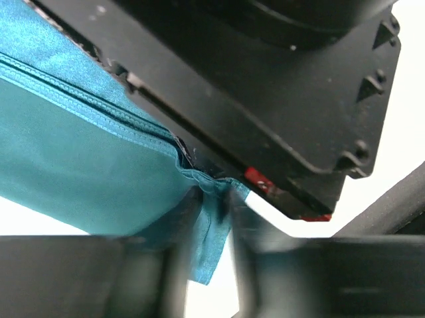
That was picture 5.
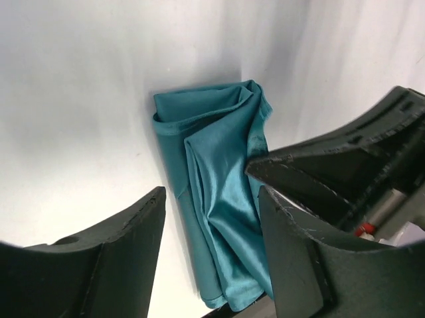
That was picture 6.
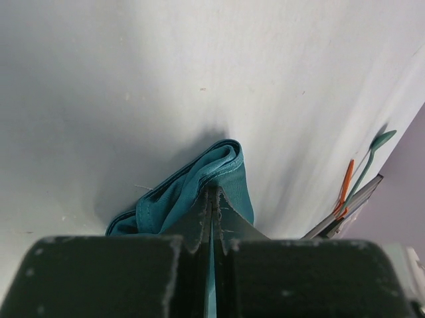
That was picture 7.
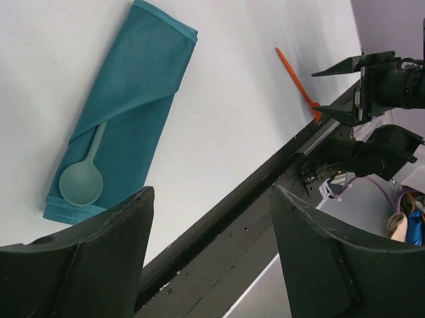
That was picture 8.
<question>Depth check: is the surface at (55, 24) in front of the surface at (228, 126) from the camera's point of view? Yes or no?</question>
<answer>Yes.</answer>
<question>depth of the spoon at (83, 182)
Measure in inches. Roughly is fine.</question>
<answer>~10in.</answer>
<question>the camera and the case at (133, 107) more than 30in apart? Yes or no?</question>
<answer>No.</answer>
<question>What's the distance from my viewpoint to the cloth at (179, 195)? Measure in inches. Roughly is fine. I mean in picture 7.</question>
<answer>~5in.</answer>
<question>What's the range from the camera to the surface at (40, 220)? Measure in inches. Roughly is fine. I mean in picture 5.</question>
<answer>~7in.</answer>
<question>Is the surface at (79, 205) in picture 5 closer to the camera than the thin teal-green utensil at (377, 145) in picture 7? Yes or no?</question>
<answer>Yes.</answer>
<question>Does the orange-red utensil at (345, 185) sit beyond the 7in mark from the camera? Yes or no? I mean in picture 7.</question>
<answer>Yes.</answer>
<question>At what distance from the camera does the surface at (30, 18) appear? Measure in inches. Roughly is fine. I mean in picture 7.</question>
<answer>~3in.</answer>
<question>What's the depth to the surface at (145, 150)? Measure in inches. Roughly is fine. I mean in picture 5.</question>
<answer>~6in.</answer>
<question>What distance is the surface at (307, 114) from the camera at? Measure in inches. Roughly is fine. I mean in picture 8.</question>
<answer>~20in.</answer>
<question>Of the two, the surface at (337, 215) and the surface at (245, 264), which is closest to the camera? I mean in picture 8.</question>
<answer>The surface at (245, 264).</answer>
